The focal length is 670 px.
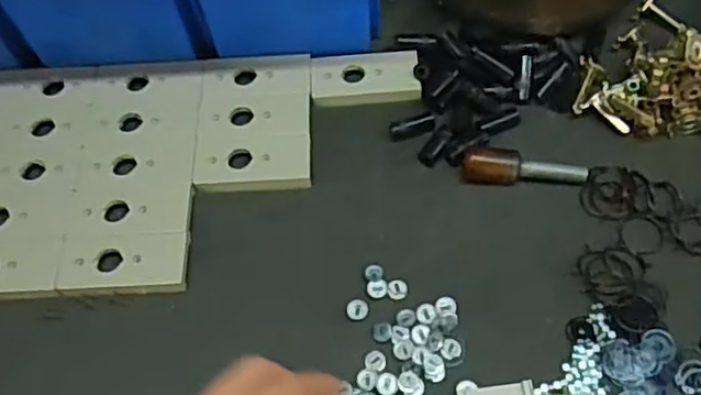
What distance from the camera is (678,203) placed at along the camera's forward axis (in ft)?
1.663

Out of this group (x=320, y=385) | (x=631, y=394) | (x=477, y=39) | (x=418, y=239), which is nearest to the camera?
(x=320, y=385)

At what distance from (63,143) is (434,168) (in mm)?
306

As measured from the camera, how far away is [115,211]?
0.528 m

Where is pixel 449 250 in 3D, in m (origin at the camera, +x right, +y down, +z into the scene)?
(0.075, 0.040, 0.502)

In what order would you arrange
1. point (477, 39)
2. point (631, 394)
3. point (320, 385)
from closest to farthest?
point (320, 385)
point (631, 394)
point (477, 39)

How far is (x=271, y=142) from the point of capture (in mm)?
549

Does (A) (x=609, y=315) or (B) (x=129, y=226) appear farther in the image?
(B) (x=129, y=226)

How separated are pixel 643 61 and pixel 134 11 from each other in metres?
0.430

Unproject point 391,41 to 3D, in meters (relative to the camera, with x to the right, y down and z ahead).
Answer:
(0.037, -0.136, 0.594)

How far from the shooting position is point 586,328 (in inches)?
18.17

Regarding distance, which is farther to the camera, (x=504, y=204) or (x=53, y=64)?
(x=53, y=64)

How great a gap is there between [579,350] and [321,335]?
180mm

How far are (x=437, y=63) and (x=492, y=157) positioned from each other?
10.7cm

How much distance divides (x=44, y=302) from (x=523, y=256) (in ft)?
1.165

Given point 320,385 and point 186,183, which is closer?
point 320,385

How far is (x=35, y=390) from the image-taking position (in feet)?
1.553

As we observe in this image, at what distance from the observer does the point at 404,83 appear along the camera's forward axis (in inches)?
22.60

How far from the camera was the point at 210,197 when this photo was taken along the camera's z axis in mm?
528

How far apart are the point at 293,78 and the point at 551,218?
244 mm

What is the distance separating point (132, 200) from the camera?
53.0cm

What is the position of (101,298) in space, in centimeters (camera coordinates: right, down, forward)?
(-18.4, 7.5, 50.0)

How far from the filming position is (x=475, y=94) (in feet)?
1.793
